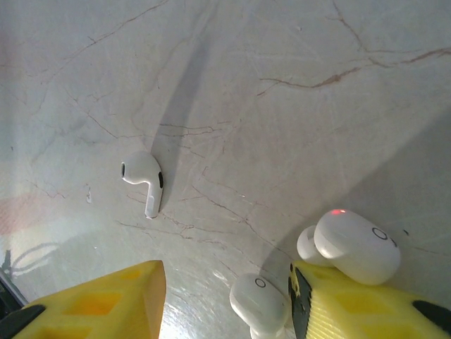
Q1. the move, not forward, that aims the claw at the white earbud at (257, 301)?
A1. 1.1 cm to the right, 1.1 cm down

